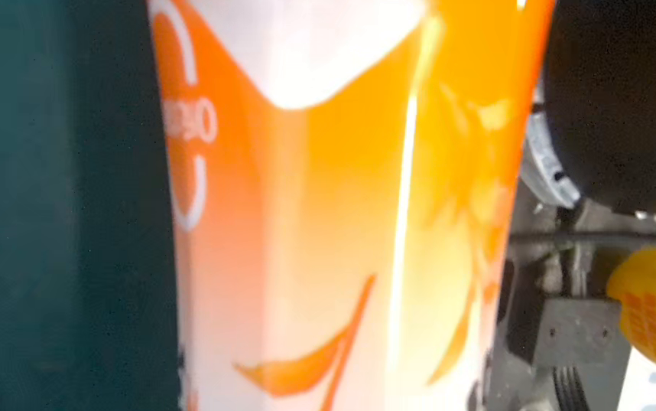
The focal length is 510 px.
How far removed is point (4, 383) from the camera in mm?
97

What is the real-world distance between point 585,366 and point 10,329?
14.5 cm

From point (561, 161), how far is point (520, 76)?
57 millimetres

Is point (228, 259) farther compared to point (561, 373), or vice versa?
point (561, 373)

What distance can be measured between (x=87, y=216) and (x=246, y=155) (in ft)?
0.171

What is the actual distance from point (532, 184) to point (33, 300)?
0.110 metres

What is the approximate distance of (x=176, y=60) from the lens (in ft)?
0.200

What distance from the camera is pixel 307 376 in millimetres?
64

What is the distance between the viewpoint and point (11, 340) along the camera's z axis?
96 millimetres

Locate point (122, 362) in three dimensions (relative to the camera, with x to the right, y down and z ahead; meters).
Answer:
(-0.042, 0.030, 0.105)

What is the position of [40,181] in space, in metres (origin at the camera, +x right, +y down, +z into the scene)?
(-0.052, -0.004, 0.093)

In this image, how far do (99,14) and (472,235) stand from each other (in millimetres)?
74

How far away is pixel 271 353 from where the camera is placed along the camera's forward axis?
6.4 cm

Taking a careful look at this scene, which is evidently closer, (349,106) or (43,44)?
(349,106)

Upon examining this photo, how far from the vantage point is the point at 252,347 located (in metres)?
0.064

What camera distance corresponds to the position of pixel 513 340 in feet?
0.444

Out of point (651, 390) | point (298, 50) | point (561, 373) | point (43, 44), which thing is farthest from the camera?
point (651, 390)

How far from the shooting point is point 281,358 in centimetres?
6.4

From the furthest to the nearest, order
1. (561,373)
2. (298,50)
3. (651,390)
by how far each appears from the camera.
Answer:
(651,390) → (561,373) → (298,50)

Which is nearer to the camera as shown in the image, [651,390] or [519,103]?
[519,103]

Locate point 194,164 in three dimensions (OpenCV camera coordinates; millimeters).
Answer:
(-16, -5, 63)

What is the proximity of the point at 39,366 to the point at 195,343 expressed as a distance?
5.0 centimetres

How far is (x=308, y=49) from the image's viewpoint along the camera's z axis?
0.184 feet
